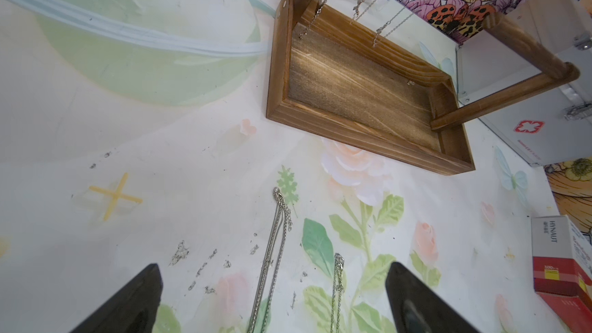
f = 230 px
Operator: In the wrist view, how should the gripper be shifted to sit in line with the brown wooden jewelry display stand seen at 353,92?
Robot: Right 0.103 m, up 0.011 m
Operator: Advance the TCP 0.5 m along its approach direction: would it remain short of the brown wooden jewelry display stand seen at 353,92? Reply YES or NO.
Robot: NO
